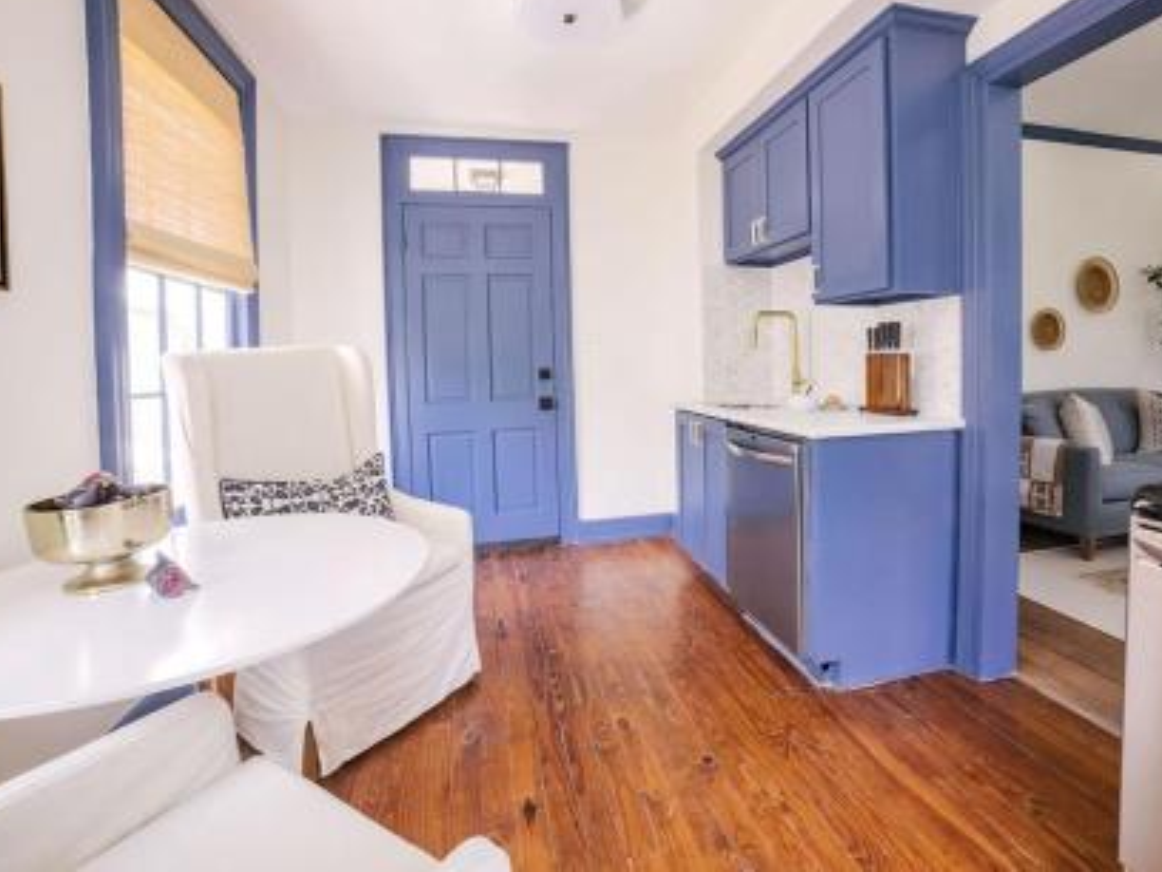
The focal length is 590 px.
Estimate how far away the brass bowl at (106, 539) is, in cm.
98.4
